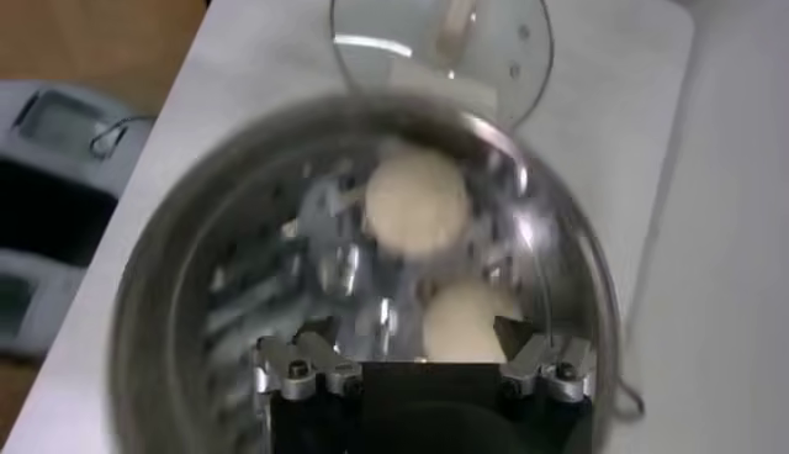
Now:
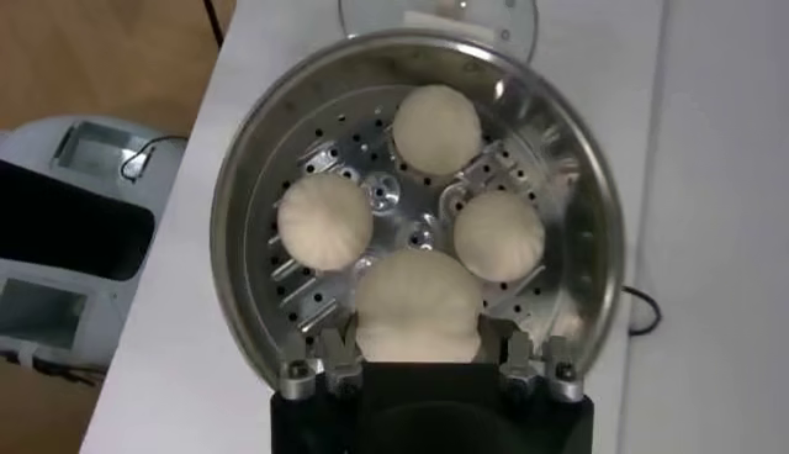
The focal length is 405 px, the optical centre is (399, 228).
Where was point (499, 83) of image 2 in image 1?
[495, 157]
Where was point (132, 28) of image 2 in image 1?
out of view
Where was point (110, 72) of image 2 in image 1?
[89, 34]
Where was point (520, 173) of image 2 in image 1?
[509, 254]
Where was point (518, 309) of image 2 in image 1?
hidden
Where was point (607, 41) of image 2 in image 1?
[622, 85]
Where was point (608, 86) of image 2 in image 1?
[617, 137]
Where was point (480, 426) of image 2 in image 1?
on the gripper
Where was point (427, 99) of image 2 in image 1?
[409, 166]
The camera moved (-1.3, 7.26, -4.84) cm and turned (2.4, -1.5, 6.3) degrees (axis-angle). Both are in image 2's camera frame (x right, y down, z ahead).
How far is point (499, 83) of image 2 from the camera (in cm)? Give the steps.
Same point in image 1: (495, 157)
Lens distortion: small
With the camera's turn undone = (495, 157) rotated by (-2.4, 1.5, -6.3) degrees = (498, 163)
Shift in y = 163 − 83 = 80 px
Pixels from centre = 163 − 228 = -65 px
Depth = (focal length × move down − pixels from centre × move ahead) ÷ shift = (405 × 7.26 − (-65) × (-4.84)) ÷ 80 = (2940.3 − 314.6) ÷ 80 = 2625.7 ÷ 80 = 32.8 cm
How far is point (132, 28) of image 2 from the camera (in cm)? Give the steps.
Same point in image 1: out of view, so can't triangulate
Depth ≈ 119.6 cm
